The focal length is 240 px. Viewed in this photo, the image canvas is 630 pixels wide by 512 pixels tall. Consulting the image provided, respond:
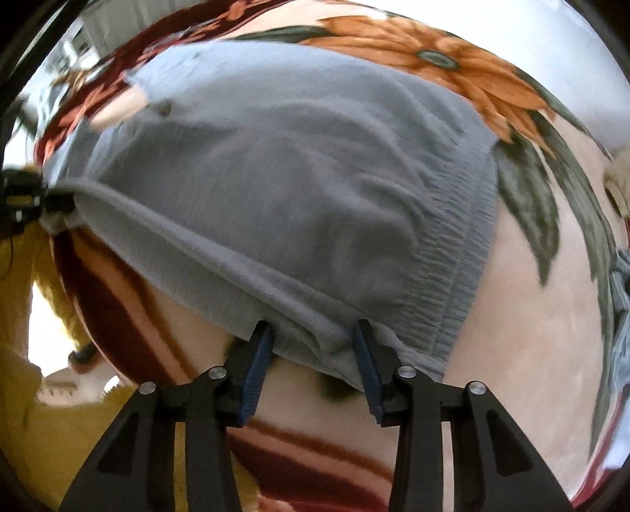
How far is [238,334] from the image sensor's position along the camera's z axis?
121mm

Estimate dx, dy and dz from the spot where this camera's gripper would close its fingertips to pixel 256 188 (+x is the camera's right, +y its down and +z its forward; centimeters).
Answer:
(-3.5, -8.0, 0.3)

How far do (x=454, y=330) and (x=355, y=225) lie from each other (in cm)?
7.6

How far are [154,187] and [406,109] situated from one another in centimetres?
19.9

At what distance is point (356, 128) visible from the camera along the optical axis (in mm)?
134

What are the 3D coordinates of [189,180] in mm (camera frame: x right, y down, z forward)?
(-86, -57, 142)

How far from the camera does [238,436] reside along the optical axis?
0.122 metres

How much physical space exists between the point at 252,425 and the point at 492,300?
0.536 ft

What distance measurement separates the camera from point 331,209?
119mm

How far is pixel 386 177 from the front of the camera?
122 mm

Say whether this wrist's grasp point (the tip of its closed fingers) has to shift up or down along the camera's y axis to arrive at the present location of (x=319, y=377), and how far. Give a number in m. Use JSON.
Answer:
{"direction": "down", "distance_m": 0.025}

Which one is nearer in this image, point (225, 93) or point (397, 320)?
point (397, 320)

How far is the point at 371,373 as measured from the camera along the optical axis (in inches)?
3.12

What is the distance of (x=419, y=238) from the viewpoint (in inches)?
4.50

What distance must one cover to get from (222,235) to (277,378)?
86 millimetres

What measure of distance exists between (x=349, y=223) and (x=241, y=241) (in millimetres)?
59

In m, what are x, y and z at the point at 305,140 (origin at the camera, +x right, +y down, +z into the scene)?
(-0.006, -0.077, 0.137)

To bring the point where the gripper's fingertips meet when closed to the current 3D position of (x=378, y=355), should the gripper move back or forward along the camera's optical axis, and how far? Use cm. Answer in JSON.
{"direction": "back", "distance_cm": 4.3}

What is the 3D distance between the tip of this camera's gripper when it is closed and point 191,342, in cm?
7.9

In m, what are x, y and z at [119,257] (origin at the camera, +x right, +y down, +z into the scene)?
(-0.155, -0.005, 0.145)

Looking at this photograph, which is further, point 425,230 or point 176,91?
point 176,91

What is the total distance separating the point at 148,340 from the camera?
13.6cm

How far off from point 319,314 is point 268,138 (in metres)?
0.114

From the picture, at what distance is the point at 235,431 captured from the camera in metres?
0.123

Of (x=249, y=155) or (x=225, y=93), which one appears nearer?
(x=249, y=155)

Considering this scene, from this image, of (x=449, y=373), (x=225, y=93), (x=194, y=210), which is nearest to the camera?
(x=449, y=373)

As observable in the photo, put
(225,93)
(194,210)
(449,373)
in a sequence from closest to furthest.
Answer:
(449,373) → (194,210) → (225,93)
